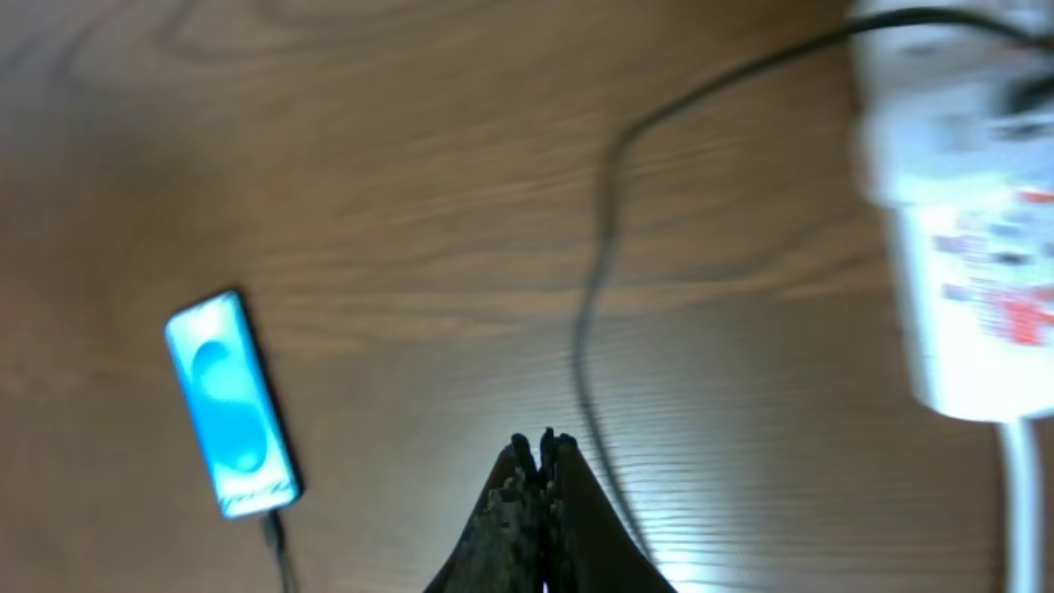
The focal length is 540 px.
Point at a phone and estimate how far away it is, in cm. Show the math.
Location: (206, 330)
Edges: (199, 303), (263, 509)
Size in pixels = √((263 - 199)² + (509 - 303)²) = 216 px
Physical size ≈ 15.5 cm
Distance from the camera = focal length · physical size / size in pixels = 540 · 15.5 / 216 = 38.8 cm
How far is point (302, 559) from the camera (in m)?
0.385
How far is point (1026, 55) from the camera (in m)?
0.228
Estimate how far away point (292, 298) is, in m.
0.372
